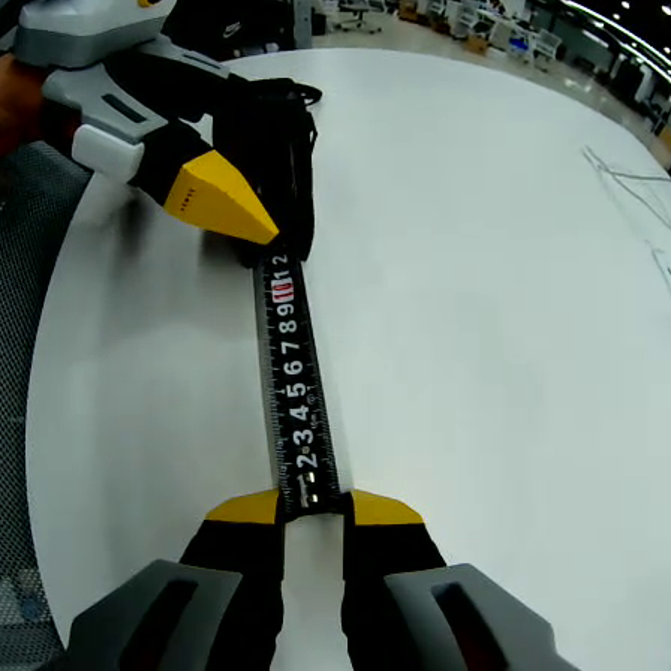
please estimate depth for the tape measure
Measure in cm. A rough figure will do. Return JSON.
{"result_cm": 12}
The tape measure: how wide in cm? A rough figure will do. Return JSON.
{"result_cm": 2}
